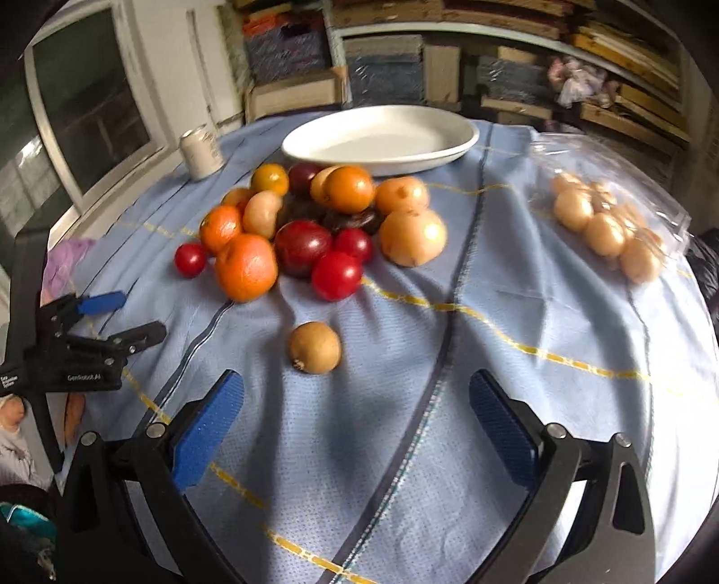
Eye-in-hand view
Q: Which object lies further away from the lens, the point at (x=309, y=400) or the plate near (x=382, y=139)?
A: The plate near (x=382, y=139).
Q: Hey, which is nearer the camera, the point at (x=232, y=368) or the point at (x=252, y=134)?
A: The point at (x=232, y=368).
Q: Using depth, how far is the point at (x=232, y=368) from the point at (x=309, y=400)? (Unit: mm)
A: Around 62 mm.
Q: Which is farther out, the point at (x=366, y=338) or the point at (x=240, y=139)?
A: The point at (x=240, y=139).
